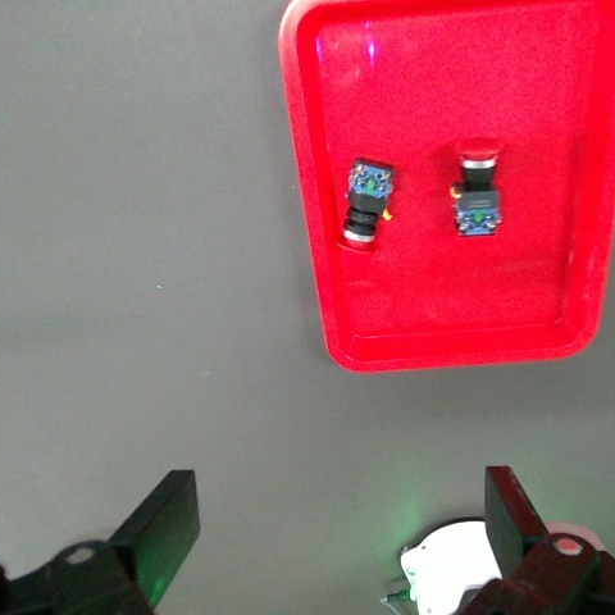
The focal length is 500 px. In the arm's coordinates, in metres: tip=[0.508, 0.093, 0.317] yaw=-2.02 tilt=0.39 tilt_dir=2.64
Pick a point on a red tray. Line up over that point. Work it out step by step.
Red tray: at (391, 80)
Going straight down, the gripper lands at: (368, 224)
Gap right in the picture ≈ 0.020 m
Gap up in the picture ≈ 0.113 m
Picture right, in the arm's axes = (cos(yaw), sin(yaw)) = (cos(-2.02), sin(-2.02)) = (-0.434, -0.901)
Picture up, in the arm's axes = (-sin(yaw), cos(yaw)) = (0.901, -0.434)
Move = gap right × picture right + gap up × picture up = 0.020 × (-0.434, -0.901) + 0.113 × (0.901, -0.434) = (0.093, -0.067) m
Goal = tip + move = (0.508, 0.093) + (0.093, -0.067) = (0.601, 0.026) m
Length of the move = √(0.093² + (-0.067)²) = 0.115 m
Lined up before moving (within 0.02 m)? 0.115 ≥ 0.02, so no
